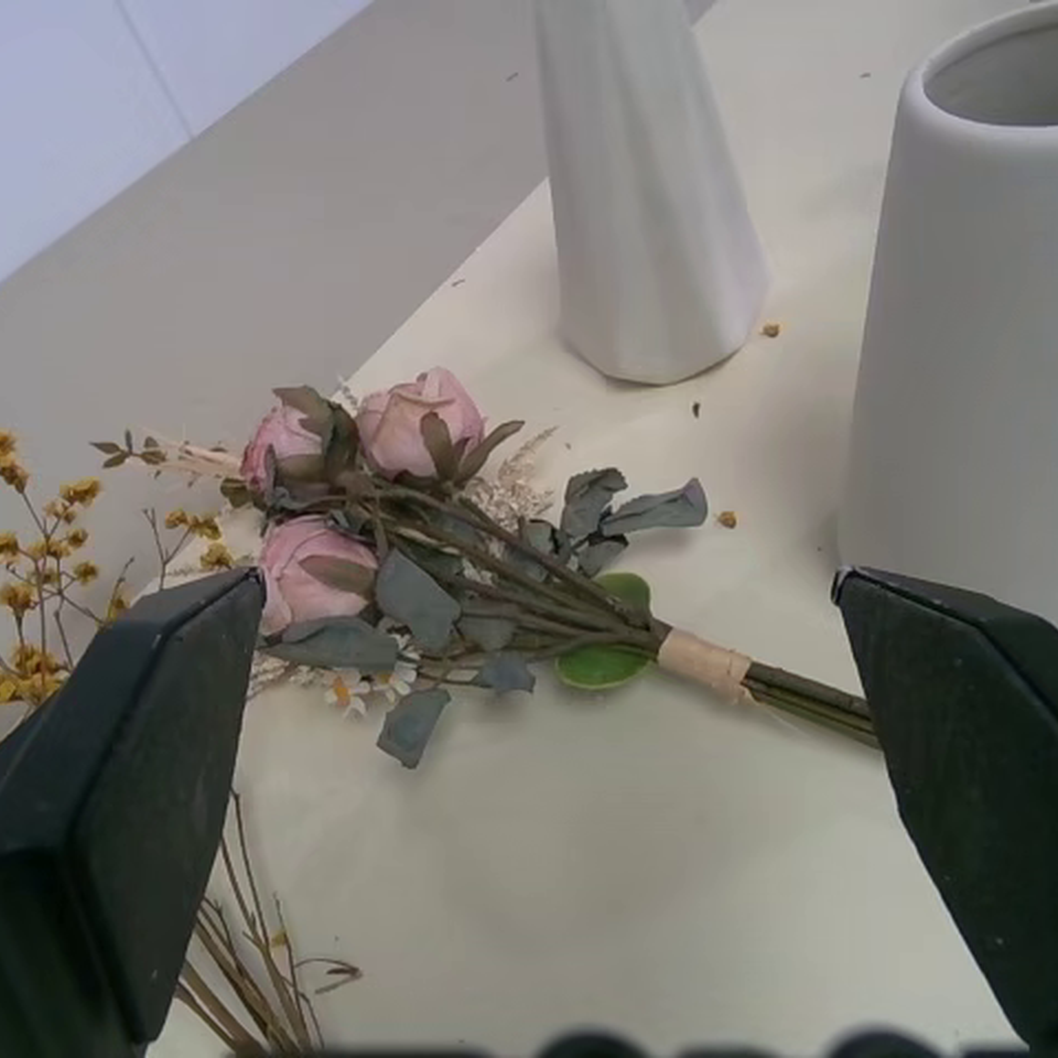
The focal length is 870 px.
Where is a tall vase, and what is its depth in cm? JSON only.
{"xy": [664, 276], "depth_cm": 31.1}
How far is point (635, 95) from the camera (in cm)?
27.0
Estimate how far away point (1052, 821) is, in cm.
6.7
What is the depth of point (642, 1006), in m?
0.202
